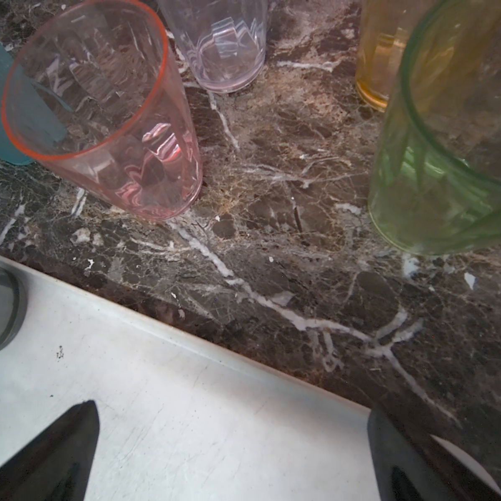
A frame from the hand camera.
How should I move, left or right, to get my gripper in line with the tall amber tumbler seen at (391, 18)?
right
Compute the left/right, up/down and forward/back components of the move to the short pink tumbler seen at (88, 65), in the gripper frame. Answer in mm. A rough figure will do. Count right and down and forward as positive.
(-76, -107, 123)
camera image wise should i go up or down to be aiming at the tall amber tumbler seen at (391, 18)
up
